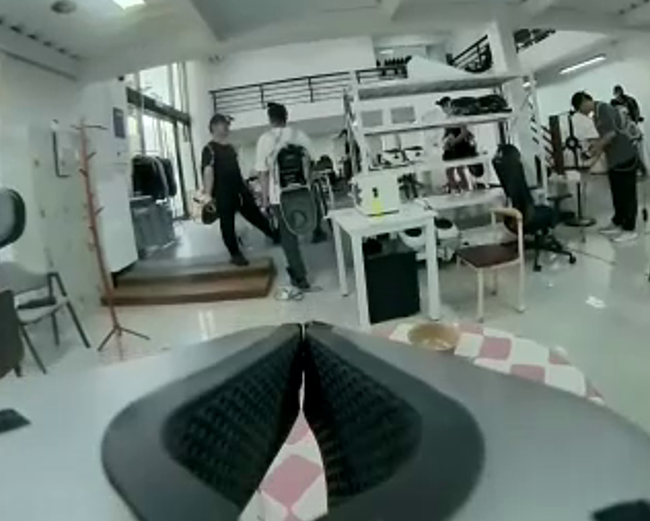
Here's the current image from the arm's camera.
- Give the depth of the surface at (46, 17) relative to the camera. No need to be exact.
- Looks like 160 cm.
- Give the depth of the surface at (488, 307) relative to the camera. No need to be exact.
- Looks like 220 cm.
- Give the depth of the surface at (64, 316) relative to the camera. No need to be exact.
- Looks like 243 cm.
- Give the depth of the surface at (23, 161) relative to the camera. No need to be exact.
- Looks like 185 cm.
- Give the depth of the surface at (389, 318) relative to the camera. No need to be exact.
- Looks like 228 cm.
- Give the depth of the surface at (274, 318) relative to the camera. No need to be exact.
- Looks like 258 cm.
